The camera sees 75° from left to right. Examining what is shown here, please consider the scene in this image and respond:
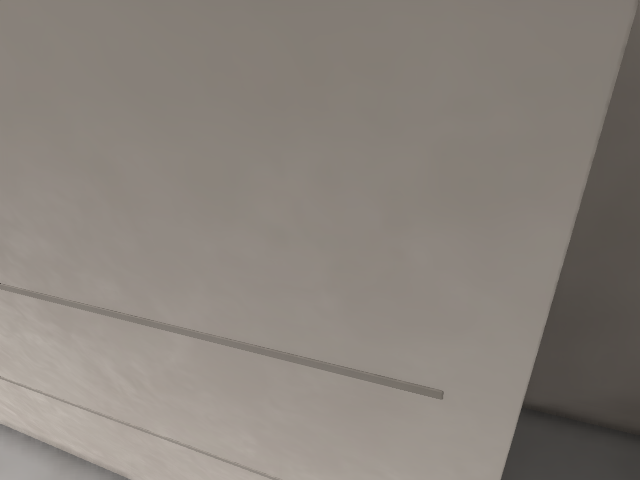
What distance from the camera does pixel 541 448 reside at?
81.1 cm

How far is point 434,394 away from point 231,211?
19.3cm

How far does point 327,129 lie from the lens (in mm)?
202

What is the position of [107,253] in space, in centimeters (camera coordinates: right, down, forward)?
(-17.7, 1.1, 34.7)

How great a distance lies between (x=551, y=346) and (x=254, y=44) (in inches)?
30.29

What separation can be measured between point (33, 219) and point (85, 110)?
158mm

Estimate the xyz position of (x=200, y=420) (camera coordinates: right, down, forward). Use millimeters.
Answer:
(-146, 220, 507)

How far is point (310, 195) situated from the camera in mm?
230

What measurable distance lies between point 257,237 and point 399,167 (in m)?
0.108

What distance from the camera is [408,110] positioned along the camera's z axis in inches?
7.15

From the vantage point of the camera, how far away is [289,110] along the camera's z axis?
20.3 centimetres

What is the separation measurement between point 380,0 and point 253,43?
6.1 cm

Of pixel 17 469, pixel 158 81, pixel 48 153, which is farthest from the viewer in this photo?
pixel 17 469

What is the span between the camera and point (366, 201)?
219 millimetres

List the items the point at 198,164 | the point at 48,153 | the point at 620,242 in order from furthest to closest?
the point at 620,242 → the point at 48,153 → the point at 198,164

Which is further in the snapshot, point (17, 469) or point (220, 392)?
point (17, 469)

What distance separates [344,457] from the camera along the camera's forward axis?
1.388 feet

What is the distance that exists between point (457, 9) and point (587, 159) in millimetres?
79

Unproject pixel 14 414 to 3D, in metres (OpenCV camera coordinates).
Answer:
(-0.654, 0.373, 0.891)

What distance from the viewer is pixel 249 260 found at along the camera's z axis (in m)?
0.285

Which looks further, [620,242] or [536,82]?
[620,242]

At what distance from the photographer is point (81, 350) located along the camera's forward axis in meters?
0.508

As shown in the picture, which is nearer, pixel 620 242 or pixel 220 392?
pixel 220 392
